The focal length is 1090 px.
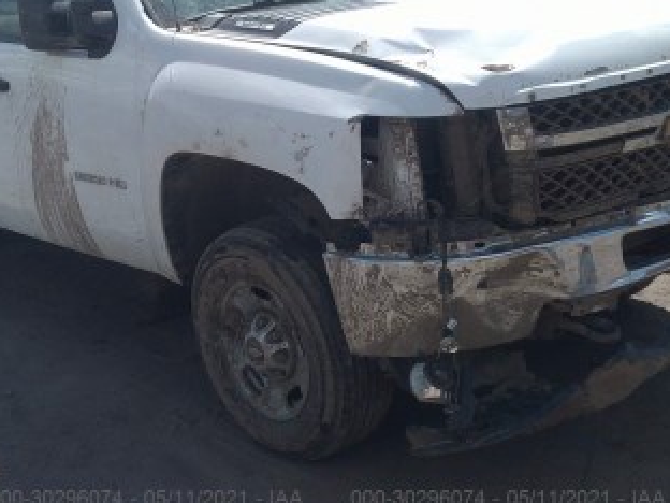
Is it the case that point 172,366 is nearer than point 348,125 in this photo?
No

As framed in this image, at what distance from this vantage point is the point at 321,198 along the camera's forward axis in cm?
344

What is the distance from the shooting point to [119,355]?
5326 millimetres

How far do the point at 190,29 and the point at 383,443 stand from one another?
177cm

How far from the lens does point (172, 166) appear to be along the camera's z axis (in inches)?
162

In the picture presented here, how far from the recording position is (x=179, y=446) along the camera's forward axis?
436 centimetres

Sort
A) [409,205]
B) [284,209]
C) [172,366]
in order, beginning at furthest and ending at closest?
[172,366] > [284,209] > [409,205]

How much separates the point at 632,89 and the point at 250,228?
1.40 metres

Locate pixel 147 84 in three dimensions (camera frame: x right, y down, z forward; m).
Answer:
(-0.72, -0.64, 4.13)

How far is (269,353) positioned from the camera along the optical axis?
3.95 m

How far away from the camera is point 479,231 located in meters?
3.36

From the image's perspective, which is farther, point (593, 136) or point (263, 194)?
point (263, 194)

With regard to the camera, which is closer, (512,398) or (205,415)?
(512,398)

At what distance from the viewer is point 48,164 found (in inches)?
187

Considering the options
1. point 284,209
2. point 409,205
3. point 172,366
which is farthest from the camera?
point 172,366

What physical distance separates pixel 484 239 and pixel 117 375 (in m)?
2.37

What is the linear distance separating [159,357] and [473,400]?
7.13 feet

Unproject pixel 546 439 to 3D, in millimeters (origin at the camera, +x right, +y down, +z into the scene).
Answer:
(818, 726, 4208)

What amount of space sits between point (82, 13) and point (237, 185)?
0.91m

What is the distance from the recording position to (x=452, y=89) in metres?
3.27

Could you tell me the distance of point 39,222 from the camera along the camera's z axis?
5.02m

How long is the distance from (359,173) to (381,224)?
0.57 ft

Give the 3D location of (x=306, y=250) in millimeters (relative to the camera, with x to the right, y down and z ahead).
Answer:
(-101, -4, 3766)
